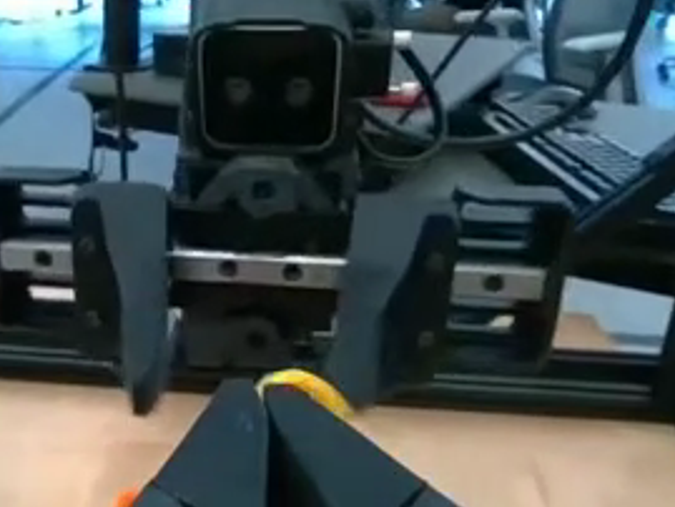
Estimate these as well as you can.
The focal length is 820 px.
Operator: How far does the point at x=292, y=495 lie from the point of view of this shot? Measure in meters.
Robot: About 0.084 meters.
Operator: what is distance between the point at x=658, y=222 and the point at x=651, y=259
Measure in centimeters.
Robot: About 4.5 centimeters.
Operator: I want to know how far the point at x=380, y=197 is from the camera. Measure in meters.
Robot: Estimated at 0.239 meters.
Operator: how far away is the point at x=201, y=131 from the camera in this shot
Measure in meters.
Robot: Maybe 0.256 meters.
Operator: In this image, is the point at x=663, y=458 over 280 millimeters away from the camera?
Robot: Yes.
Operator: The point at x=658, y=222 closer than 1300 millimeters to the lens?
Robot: Yes.
